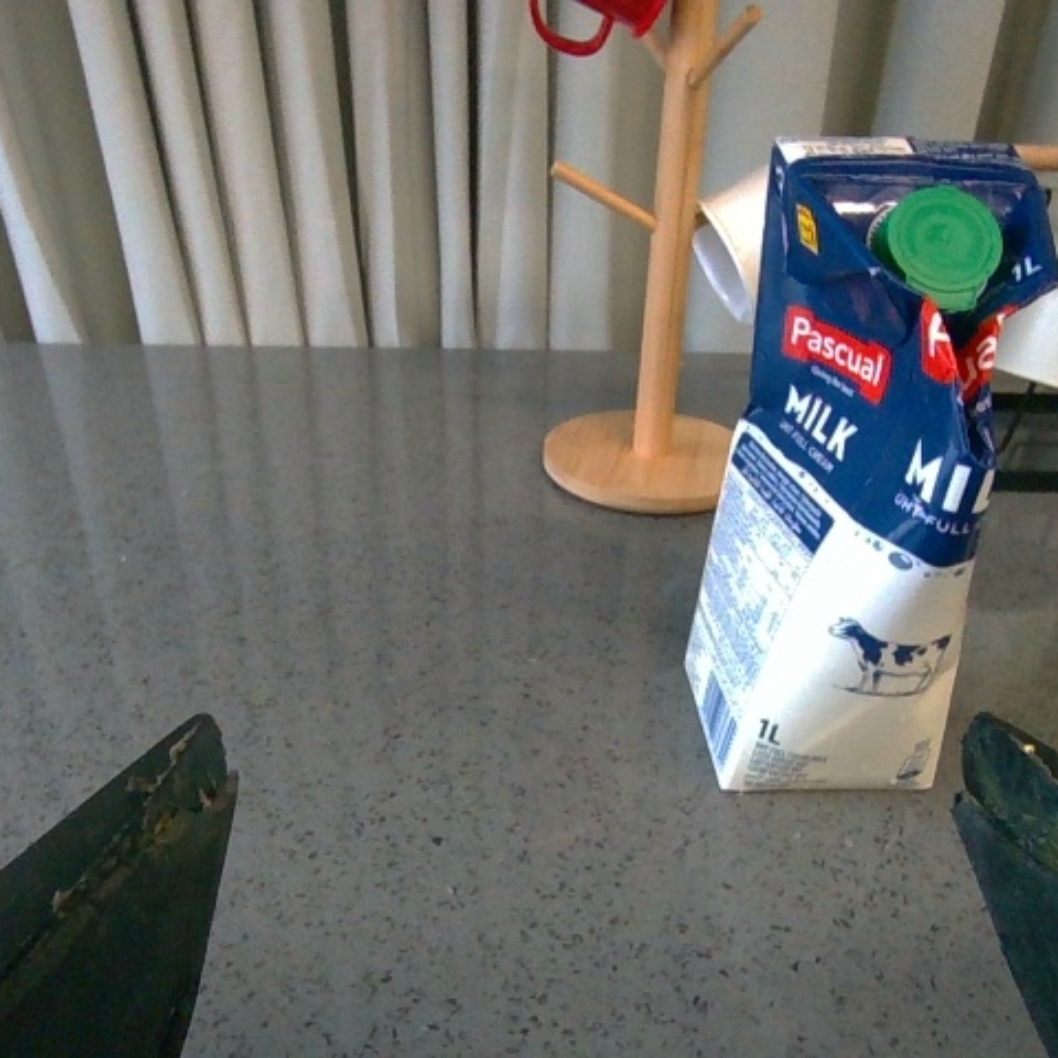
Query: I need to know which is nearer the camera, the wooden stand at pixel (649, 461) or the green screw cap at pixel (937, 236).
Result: The green screw cap.
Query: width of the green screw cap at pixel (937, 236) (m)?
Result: Approximately 0.029 meters.
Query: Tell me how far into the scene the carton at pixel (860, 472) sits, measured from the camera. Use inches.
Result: Approximately 9.6 inches.
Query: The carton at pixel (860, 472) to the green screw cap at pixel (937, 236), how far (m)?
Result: Approximately 0.063 meters.
